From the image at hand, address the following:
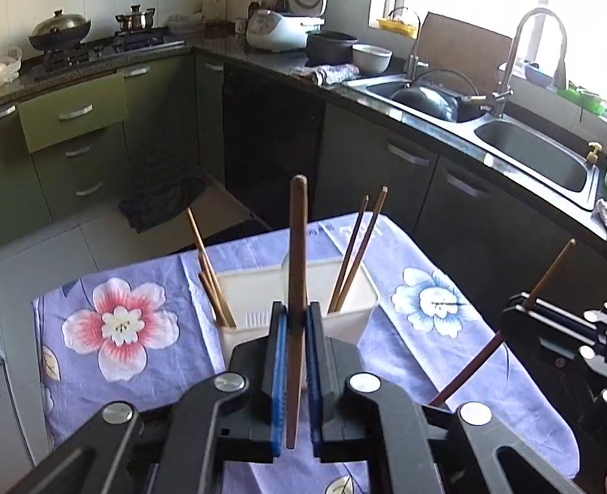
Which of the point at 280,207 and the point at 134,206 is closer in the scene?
the point at 280,207

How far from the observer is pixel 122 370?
38.2 cm

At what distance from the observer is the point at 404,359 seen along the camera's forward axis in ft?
1.438

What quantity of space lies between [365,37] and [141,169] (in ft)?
4.168

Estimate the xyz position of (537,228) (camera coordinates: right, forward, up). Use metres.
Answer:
(0.528, 0.678, 0.035)

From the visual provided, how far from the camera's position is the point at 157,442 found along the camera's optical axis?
6.7 centimetres

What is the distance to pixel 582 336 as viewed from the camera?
0.132 metres

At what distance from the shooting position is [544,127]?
0.982 metres

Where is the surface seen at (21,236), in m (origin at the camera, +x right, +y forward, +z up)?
(-1.394, 1.361, 0.028)

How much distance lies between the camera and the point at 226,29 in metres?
1.791

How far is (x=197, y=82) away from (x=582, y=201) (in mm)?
1622

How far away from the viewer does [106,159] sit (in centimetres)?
147.7

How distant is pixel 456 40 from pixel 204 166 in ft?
4.596

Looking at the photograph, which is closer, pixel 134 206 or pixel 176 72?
pixel 176 72

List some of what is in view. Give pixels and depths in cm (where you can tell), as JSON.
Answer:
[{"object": "purple floral cloth", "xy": [135, 367], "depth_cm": 38.8}, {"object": "sink", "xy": [534, 154], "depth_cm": 95.2}, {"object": "white utensil holder", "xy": [256, 293], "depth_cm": 31.7}, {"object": "brown chopstick", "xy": [297, 252]}]

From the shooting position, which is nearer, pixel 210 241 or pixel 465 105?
pixel 465 105

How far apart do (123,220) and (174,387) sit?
5.039 feet

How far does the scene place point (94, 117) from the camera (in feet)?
4.039
